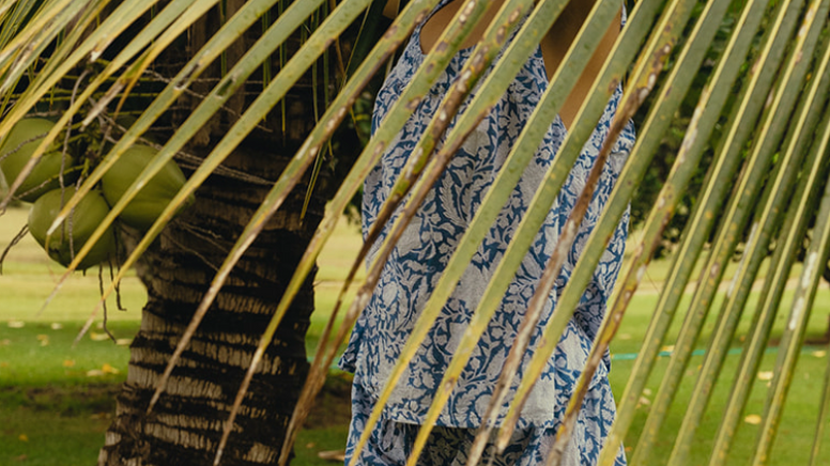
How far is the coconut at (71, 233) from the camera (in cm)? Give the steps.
Opposite edges: (28, 228), (112, 228)
Actual size ≈ 19.2 cm
Size in pixels = 112 − 28 = 84 px
Focal length ≈ 1380 px
Depth = focal length × actual size / size in pixels = 1380 × 19.2 / 84 = 315.4 cm
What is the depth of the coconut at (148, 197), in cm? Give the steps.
Opposite edges: (172, 159), (120, 220)
Actual size ≈ 18.6 cm
Size in pixels = √((172 − 120)² + (220 − 159)²) = 80 px
Depth = focal length × actual size / size in pixels = 1380 × 18.6 / 80 = 320.9 cm
